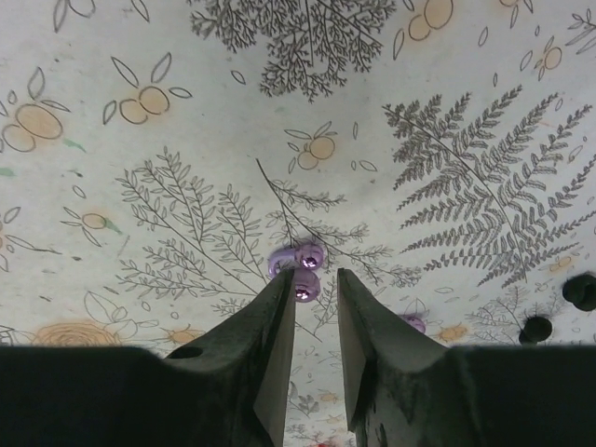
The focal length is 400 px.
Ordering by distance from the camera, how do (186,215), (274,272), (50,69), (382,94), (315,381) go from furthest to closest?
(315,381) > (274,272) > (186,215) > (382,94) > (50,69)

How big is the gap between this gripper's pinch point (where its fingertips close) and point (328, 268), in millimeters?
54

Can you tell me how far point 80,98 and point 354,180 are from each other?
0.332 ft

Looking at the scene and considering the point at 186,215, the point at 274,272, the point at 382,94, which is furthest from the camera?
the point at 274,272

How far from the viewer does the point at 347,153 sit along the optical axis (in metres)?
0.16

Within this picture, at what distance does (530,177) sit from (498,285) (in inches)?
3.29

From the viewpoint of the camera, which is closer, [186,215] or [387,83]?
[387,83]

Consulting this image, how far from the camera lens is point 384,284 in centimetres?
21.9

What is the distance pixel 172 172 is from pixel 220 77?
0.04m

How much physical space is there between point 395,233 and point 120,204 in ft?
0.40

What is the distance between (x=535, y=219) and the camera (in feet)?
0.66

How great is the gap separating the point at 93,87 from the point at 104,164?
29 millimetres

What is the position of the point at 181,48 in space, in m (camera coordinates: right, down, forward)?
(-0.035, -0.053, 0.123)

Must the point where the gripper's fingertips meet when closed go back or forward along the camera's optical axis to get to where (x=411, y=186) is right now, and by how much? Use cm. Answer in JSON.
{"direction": "forward", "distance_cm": 2.5}

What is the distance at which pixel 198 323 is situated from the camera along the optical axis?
0.22m

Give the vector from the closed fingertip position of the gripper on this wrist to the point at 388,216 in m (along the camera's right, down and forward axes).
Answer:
(0.035, -0.023, 0.035)

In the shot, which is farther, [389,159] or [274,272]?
[274,272]

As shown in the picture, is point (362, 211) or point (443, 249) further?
point (443, 249)

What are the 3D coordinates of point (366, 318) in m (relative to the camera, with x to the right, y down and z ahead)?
(0.016, 0.022, 0.092)

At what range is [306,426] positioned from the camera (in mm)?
337

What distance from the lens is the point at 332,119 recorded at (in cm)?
14.7

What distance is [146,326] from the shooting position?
21.1 cm

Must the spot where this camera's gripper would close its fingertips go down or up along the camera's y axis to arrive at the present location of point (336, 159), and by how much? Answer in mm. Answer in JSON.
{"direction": "up", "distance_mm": 45}

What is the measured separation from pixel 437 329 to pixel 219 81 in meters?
0.21

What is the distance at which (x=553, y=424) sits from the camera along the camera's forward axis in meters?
0.03

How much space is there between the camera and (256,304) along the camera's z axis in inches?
4.17

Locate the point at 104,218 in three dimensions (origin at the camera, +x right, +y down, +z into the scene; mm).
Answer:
(-76, -2, 161)
